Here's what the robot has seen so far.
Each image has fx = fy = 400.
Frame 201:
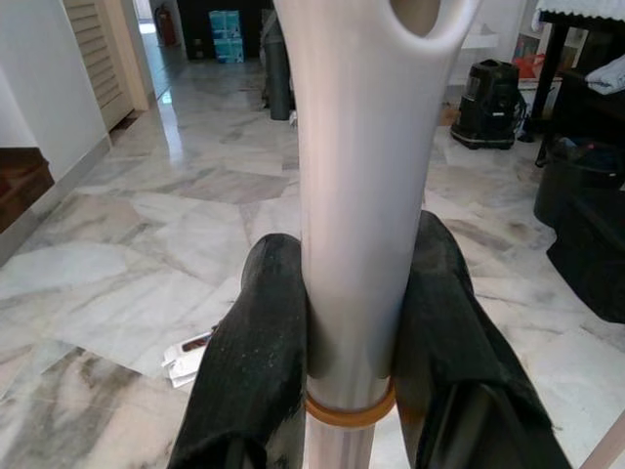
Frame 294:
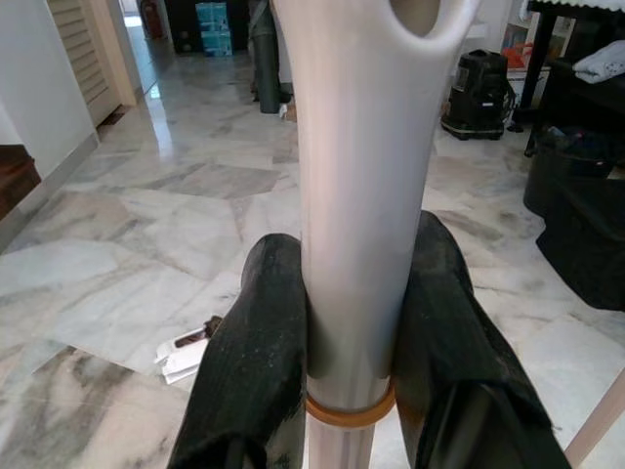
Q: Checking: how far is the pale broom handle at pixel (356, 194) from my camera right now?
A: about 2.4 inches
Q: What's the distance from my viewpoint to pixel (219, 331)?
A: about 2.6 inches
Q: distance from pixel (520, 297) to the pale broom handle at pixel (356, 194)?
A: about 48.3 inches
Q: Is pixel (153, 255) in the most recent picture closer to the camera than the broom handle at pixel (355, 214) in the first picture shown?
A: no
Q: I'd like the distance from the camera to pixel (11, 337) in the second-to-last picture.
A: about 41.1 inches
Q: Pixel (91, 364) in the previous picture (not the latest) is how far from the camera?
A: about 38.2 inches
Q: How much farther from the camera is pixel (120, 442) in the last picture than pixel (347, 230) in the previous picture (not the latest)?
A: 29.6 inches
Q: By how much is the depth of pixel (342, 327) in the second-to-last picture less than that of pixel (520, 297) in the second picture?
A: 41.6 inches
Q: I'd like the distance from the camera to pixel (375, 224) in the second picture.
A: about 2.5 inches
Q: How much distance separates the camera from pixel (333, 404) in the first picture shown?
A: about 3.5 inches
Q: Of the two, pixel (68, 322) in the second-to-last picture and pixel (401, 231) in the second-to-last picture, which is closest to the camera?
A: pixel (401, 231) in the second-to-last picture
